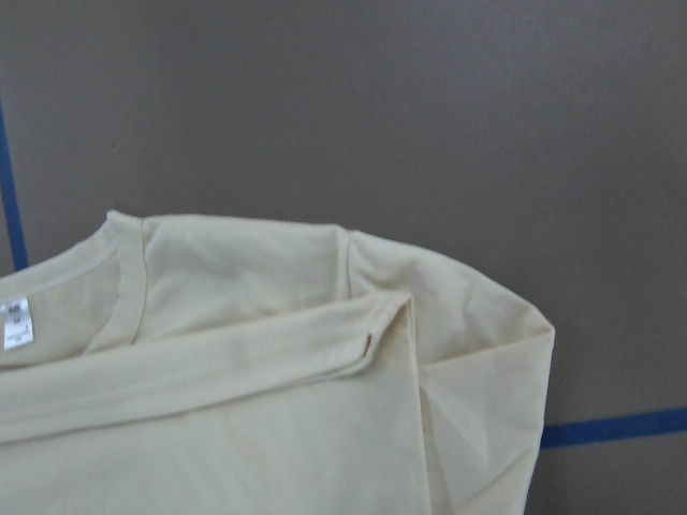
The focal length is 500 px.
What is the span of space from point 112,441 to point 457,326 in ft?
0.62

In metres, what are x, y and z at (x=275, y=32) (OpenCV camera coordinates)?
(-0.035, -0.113, 0.251)

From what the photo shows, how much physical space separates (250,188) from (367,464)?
0.14m

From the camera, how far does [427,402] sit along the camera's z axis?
219 millimetres

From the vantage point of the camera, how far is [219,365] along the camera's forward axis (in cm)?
24.9

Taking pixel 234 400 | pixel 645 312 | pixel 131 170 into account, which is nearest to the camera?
pixel 645 312

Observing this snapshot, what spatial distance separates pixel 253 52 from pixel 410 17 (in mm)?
80

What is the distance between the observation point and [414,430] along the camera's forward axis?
219 mm

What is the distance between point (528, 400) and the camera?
21.2 cm

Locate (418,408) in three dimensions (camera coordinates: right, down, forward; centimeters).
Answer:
(3.2, 6.7, 21.9)

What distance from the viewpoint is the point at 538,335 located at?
209 mm

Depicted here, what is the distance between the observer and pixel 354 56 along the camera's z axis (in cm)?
24.1

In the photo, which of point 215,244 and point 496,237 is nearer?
point 496,237

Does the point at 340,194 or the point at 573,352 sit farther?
the point at 340,194

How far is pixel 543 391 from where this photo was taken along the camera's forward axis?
8.30 inches

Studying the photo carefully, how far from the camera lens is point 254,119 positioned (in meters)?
0.25

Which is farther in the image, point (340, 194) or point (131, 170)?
point (131, 170)

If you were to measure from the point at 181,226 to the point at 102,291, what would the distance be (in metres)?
0.06

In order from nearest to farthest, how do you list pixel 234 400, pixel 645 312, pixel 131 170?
pixel 645 312
pixel 234 400
pixel 131 170

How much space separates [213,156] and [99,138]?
0.233 feet

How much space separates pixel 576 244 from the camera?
0.21 meters

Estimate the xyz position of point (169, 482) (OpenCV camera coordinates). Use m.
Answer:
(-0.088, 0.114, 0.250)

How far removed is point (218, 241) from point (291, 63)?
97mm
